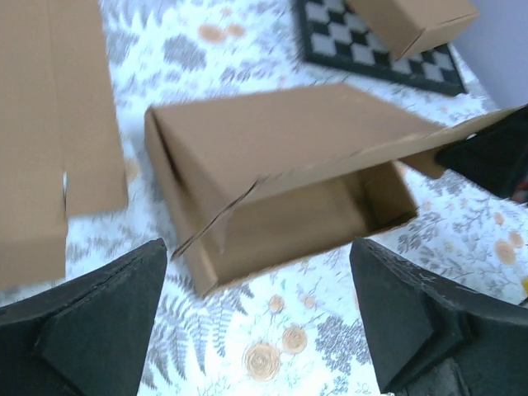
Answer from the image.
- Distance, please: fingertips to the box seen at (x=276, y=140).
[A] 18 cm
[B] 34 cm
- A
